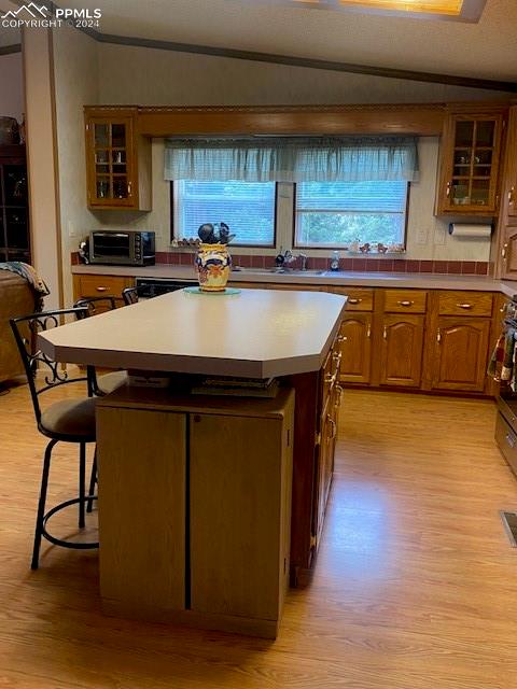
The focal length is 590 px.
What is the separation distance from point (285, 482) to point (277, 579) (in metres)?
0.29

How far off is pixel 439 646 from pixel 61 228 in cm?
408

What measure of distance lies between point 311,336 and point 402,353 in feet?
9.02

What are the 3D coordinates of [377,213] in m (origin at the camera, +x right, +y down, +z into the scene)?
(1.01, -1.11, 5.03)

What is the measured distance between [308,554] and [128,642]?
677mm

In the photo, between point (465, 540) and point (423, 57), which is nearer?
point (465, 540)

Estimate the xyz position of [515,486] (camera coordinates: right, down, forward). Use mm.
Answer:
(1317, 726, 3029)

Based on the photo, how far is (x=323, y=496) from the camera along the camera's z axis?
2459 mm

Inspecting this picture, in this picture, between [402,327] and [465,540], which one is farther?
[402,327]

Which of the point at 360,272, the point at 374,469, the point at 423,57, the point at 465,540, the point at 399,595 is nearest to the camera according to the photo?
the point at 399,595

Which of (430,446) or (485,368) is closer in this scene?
(430,446)

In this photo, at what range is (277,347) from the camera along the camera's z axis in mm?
1757

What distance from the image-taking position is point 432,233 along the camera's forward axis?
16.2ft

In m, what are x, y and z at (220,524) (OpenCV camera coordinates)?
(-0.12, 0.55, 1.79)

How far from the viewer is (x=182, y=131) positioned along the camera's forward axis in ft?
16.0

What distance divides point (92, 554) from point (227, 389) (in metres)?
1.04

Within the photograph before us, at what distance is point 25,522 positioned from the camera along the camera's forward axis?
101 inches

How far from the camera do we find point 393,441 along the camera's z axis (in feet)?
11.9

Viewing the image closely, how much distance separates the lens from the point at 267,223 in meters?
5.24

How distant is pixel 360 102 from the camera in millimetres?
4855

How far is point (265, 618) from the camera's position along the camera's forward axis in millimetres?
1835

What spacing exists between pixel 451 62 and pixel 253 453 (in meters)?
3.71

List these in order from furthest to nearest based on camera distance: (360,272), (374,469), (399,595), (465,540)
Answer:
(360,272) → (374,469) → (465,540) → (399,595)
